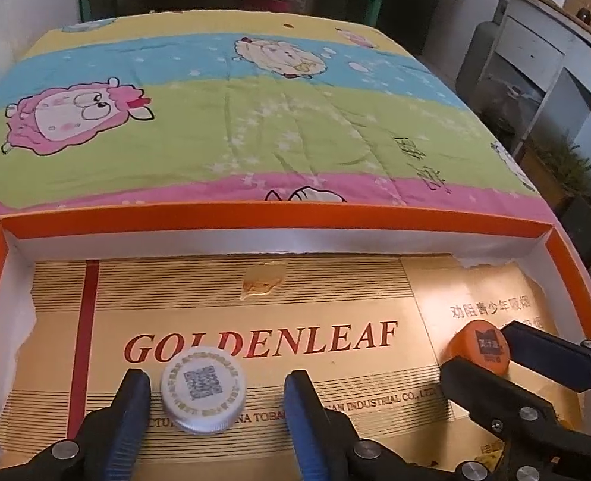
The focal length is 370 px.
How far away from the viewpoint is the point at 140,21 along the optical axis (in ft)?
1.229

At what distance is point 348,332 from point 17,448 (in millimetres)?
139

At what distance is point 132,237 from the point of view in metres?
0.139

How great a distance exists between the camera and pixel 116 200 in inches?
6.76

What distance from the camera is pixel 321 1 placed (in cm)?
194.1

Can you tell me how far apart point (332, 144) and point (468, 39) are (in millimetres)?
2173

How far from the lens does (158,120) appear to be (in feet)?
0.740

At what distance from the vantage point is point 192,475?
9.9 centimetres

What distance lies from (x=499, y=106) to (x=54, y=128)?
1.600 metres

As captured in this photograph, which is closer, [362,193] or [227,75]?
[362,193]

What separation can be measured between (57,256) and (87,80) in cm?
20.3

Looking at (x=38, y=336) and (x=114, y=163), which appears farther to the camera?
(x=114, y=163)

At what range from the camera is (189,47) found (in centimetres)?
32.2

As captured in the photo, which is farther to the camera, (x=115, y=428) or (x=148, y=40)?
(x=148, y=40)

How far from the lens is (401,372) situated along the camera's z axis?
0.467 feet

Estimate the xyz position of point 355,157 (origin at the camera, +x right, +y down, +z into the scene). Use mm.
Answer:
(40, -55, 237)

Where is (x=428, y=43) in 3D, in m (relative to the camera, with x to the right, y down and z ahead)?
(0.927, -1.288, 2.059)
